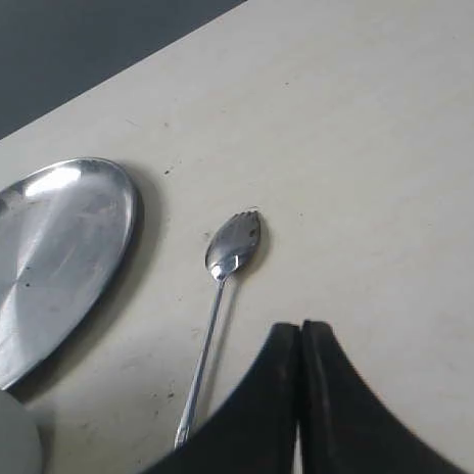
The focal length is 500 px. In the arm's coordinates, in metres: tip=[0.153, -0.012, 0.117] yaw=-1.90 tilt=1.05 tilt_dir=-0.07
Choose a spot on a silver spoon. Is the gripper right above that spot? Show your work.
Silver spoon: at (234, 244)
Spot straight below the gripper: (422, 467)
Gap right in the picture ≈ -0.109 m
Gap up in the picture ≈ 0.145 m
Picture right, in the arm's axes = (cos(yaw), sin(yaw)) = (cos(-1.90), sin(-1.90)) = (-0.323, -0.946)
Picture up, in the arm's axes = (-sin(yaw), cos(yaw)) = (0.946, -0.323)
Move = gap right × picture right + gap up × picture up = -0.109 × (-0.323, -0.946) + 0.145 × (0.946, -0.323) = (0.172, 0.056) m
New position = tip + move = (0.153, -0.012) + (0.172, 0.056) = (0.325, 0.044) m
Distance to move = √(0.172² + 0.056²) = 0.181 m
Lined up (within 0.02 m)? 0.181 ≥ 0.02, so no
